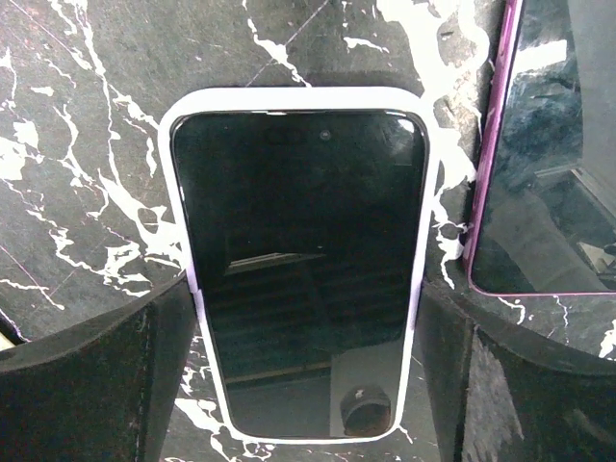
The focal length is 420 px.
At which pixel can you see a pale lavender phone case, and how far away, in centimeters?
[166,148], 11.7 centimeters

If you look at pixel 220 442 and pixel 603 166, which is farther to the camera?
pixel 220 442

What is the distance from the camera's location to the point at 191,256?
0.134 meters

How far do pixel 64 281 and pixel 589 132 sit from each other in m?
0.178

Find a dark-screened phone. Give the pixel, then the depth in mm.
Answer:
[302, 260], 133 mm

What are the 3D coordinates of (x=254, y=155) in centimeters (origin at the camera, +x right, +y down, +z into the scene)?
(-1.5, -2.1, 11.6)

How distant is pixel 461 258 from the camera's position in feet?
0.467

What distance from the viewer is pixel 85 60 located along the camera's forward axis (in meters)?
0.113

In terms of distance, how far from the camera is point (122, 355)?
0.090 metres

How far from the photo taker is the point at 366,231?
12.7 centimetres

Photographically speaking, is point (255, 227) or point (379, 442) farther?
point (379, 442)

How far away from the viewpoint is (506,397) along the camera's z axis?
0.069 metres

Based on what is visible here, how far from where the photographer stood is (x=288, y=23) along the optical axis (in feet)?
0.346

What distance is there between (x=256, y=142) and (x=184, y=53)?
2.9 cm

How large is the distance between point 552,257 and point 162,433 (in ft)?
0.428

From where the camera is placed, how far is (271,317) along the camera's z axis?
14.6 centimetres

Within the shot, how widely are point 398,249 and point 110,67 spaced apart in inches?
3.81

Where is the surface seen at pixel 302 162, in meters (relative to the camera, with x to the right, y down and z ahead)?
(-0.001, -0.019, 0.116)

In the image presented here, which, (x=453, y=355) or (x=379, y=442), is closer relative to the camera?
(x=453, y=355)
